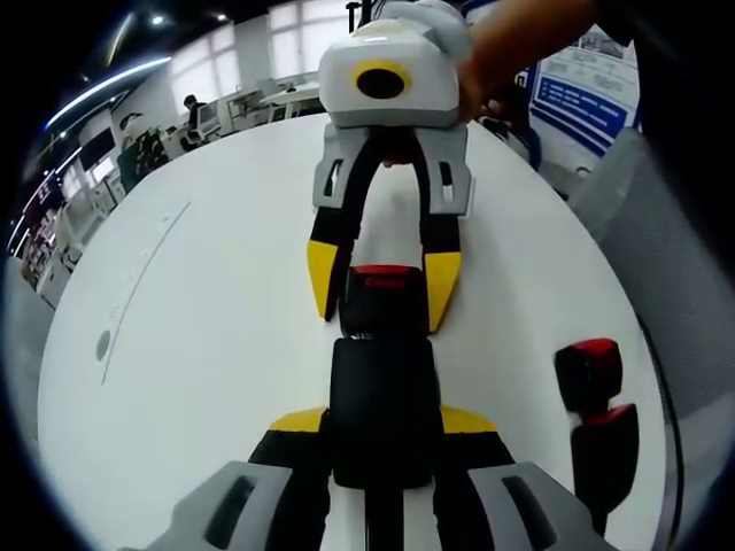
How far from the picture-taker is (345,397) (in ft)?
0.316

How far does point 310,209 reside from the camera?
0.231 metres

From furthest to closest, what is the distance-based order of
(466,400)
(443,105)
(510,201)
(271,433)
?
(510,201), (466,400), (443,105), (271,433)

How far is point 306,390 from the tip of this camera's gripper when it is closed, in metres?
0.048

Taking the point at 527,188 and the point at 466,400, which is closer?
the point at 466,400

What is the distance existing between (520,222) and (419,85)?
7.34 inches

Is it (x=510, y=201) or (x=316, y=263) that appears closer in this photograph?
(x=316, y=263)

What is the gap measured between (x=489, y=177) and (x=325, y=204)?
246 millimetres

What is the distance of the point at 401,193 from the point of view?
244 mm

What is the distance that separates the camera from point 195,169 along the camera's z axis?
15.07 inches

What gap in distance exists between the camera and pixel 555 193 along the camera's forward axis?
0.875 ft

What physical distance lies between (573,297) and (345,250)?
0.195m

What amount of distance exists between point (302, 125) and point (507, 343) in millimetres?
599

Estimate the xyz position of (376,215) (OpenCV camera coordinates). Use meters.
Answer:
(-0.002, -0.074, 0.222)

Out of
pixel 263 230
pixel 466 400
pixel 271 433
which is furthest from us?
pixel 263 230

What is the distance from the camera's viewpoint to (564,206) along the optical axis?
0.817 ft

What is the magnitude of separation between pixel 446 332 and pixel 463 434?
0.264 feet

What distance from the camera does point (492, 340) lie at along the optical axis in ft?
0.478

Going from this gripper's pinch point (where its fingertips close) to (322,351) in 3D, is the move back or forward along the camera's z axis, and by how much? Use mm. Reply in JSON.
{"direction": "forward", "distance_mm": 29}

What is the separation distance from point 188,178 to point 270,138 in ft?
0.665

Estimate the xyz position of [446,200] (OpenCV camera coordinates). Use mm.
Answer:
(40, -55, 133)

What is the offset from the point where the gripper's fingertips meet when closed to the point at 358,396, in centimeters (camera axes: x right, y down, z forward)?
(-1.2, -1.5, -1.9)

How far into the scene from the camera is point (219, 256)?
0.199 metres

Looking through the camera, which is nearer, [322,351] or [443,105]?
[443,105]

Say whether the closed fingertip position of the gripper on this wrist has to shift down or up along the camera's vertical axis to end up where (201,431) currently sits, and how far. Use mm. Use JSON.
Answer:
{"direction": "down", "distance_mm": 32}

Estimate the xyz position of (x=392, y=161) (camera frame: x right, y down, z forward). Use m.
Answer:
(0.011, -0.103, 0.170)

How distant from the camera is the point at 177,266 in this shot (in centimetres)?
19.5
